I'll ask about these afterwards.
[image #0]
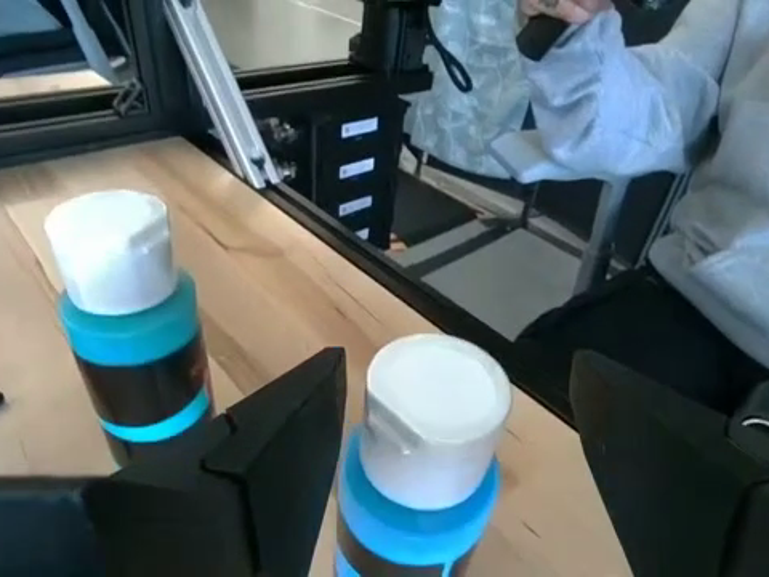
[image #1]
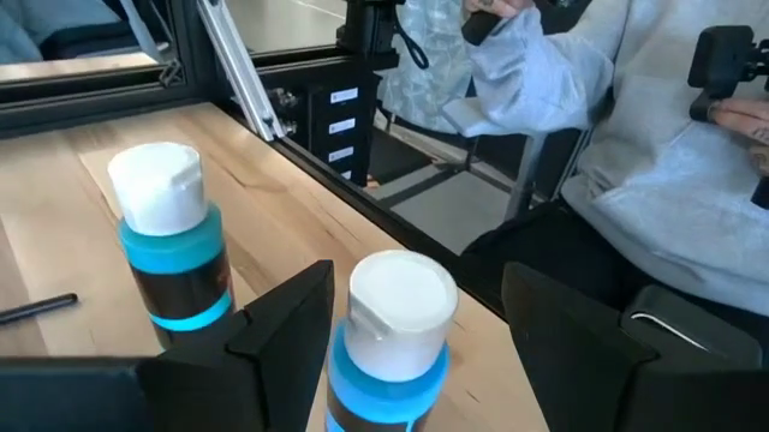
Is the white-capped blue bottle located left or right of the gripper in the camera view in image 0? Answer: Left
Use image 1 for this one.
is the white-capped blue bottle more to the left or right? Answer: Left
